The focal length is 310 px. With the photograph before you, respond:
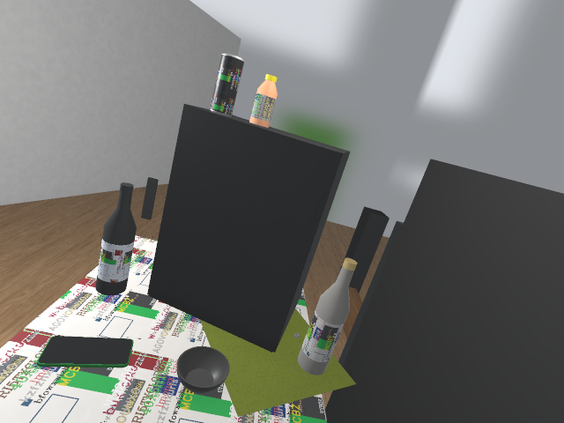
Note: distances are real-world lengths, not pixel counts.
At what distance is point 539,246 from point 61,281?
99.48 inches

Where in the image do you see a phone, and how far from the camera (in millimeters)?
(85, 352), 641 millimeters

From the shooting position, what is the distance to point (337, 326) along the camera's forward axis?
73.8 centimetres

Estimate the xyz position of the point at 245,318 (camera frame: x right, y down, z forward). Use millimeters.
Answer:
(-94, 276, 807)

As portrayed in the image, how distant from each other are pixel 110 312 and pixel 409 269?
924 mm

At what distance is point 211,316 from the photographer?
2.736 ft

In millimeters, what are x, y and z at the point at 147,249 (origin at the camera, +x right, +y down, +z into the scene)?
(-478, 136, 1113)

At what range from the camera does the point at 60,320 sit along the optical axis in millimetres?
709

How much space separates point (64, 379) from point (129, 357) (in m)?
0.112

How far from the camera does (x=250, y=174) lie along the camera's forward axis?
72.5 cm

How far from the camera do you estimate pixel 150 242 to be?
116.6 centimetres

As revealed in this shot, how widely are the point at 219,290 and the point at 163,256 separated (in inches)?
7.07

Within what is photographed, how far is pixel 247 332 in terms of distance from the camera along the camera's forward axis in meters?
0.814

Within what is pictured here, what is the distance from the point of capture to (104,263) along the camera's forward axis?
2.644 feet

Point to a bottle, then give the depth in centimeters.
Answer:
[264,102], 79.9 centimeters

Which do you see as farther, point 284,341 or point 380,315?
point 380,315

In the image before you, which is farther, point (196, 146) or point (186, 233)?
point (186, 233)

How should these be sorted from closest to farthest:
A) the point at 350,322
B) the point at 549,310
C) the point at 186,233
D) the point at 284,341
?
the point at 549,310
the point at 186,233
the point at 284,341
the point at 350,322

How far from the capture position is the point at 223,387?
666mm
